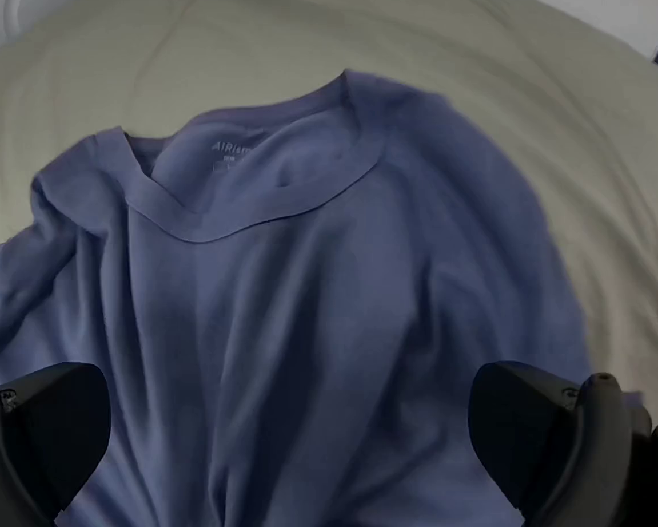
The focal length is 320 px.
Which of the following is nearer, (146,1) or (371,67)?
(371,67)

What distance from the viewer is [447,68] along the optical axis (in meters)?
0.24

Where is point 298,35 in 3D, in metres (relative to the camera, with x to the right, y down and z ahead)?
(-0.023, -0.202, 0.239)

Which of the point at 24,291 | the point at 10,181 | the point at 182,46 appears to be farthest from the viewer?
the point at 182,46

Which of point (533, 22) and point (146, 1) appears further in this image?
point (533, 22)

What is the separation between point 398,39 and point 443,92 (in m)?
0.09

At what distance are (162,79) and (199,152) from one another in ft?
0.33

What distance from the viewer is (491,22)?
1.106 ft

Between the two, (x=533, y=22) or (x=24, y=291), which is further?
(x=533, y=22)

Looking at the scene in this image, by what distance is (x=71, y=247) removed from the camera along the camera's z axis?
0.474 ft

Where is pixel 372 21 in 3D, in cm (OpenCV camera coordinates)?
(5.2, -24.3, 26.8)

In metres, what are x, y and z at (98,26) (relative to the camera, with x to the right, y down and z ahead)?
(-0.269, -0.271, 0.243)

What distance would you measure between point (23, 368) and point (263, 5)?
38.3cm

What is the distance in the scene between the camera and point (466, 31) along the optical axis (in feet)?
0.98

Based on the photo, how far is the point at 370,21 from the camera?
10.55 inches

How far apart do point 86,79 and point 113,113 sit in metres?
0.08

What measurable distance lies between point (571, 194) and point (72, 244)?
32.7 cm

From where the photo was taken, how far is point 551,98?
25.0 centimetres

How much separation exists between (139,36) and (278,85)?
0.18 m

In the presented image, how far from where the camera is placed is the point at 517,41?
315 millimetres

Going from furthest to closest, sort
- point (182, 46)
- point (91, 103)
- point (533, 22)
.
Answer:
point (533, 22), point (182, 46), point (91, 103)

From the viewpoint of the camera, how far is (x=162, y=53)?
216 mm

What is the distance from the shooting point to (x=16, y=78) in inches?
7.77
